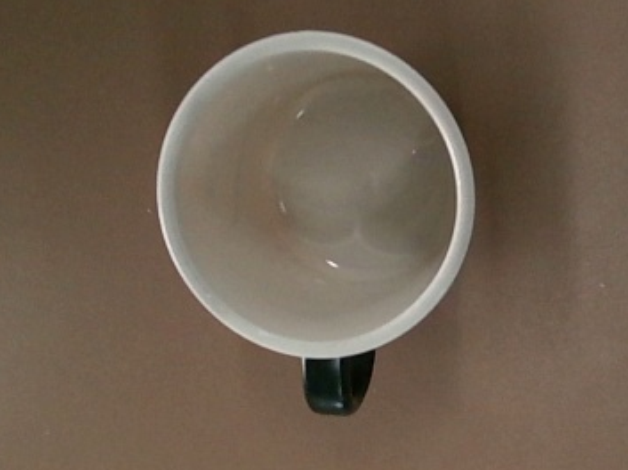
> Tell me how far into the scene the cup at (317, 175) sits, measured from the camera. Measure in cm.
Roughly 28.6 centimetres from the viewpoint.
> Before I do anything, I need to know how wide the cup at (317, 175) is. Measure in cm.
I'd estimate 9.7 centimetres.
